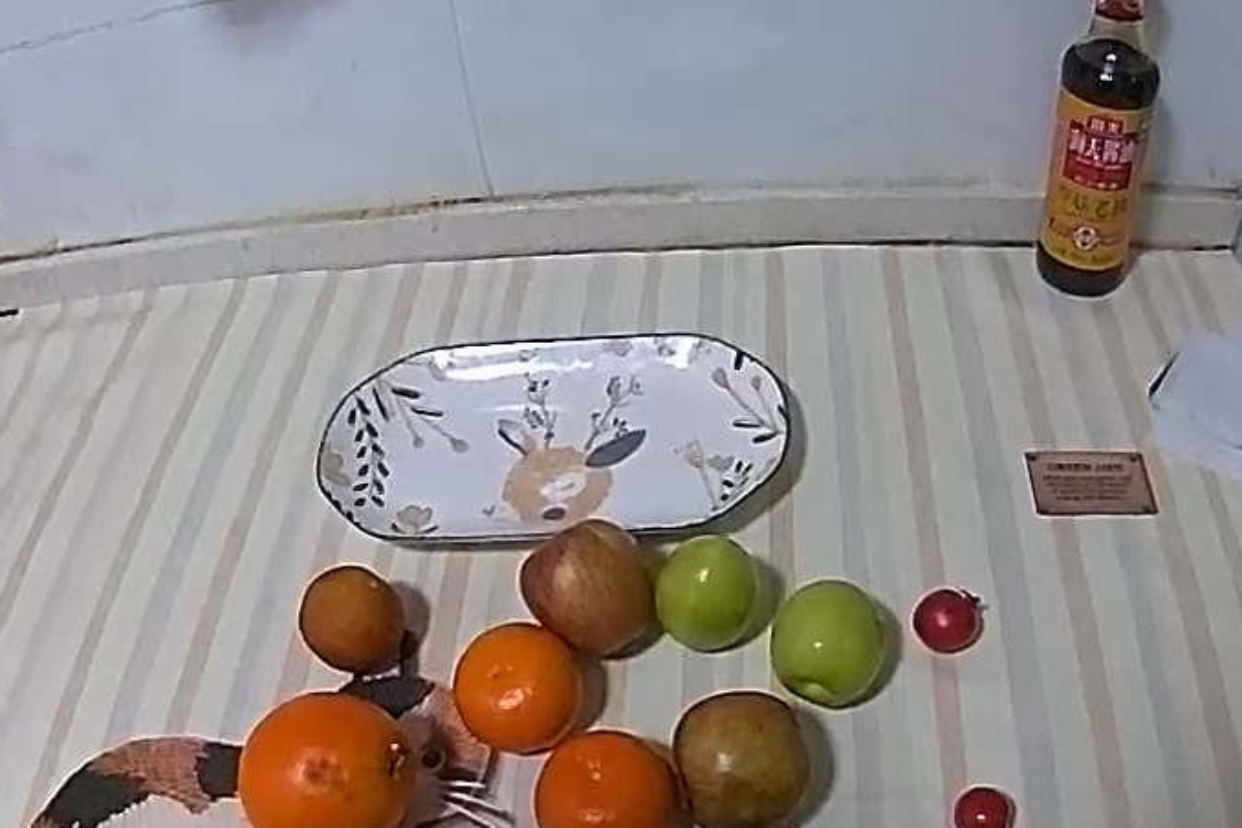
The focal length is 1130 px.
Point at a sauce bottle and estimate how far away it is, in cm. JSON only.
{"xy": [1109, 72], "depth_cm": 60.6}
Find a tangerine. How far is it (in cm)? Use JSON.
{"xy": [325, 766], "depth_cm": 47.0}
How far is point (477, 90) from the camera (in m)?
0.70
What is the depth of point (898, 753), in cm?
52.6
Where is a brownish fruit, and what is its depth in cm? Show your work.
Location: (742, 750)
Edges: (681, 778), (808, 753)
Span in pixels = sqrt((808 - 681)**2 + (778 - 753)**2) = 129 px
Physical span ~ 5.6 cm
Depth = focal length * physical span / span in pixels = 1130 * 5.6 / 129 = 49.1 cm
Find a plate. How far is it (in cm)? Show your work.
Location: (457, 444)
Edges: (320, 452), (788, 424)
Span in pixels = sqrt((788 - 320)**2 + (452 - 424)**2) = 469 px
Physical span ~ 27.6 cm
Depth = focal length * physical span / span in pixels = 1130 * 27.6 / 469 = 66.5 cm
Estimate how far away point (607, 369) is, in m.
0.69
